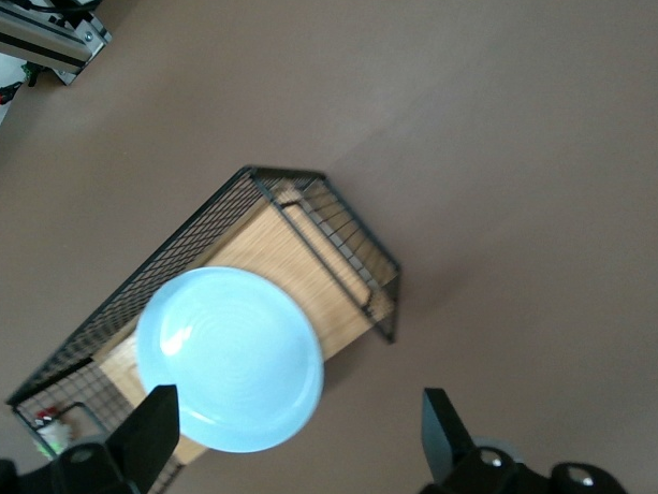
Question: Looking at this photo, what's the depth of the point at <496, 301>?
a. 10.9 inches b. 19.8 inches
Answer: b.

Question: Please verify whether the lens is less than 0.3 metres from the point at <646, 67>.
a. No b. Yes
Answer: a.

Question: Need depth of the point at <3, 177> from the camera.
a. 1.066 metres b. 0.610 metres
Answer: b.

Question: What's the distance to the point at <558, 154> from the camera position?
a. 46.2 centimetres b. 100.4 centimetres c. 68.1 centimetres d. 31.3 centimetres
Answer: a.

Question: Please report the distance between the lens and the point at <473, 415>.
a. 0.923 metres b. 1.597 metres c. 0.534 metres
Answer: c.

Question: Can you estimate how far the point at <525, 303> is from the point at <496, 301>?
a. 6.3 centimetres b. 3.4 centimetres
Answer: b.

